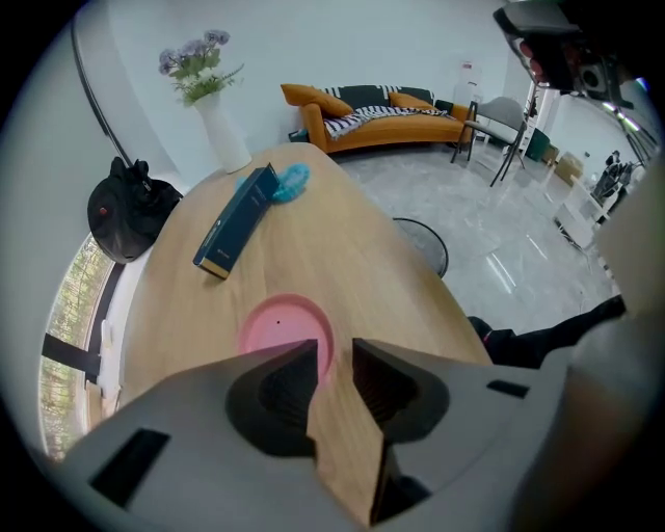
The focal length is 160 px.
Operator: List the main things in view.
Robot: A wooden table, a pink dish, a dark blue box, a fluffy blue item, a vase of flowers, a black bag, an orange sofa and a grey chair are in view.
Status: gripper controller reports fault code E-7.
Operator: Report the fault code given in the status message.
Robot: The fault code is E-7.
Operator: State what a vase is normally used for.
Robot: A vase is normally used for holding and displaying flowers.
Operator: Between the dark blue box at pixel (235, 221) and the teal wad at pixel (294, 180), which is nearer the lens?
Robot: dark blue box
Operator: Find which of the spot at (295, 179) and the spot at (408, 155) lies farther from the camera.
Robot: spot at (408, 155)
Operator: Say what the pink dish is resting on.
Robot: On the wooden table
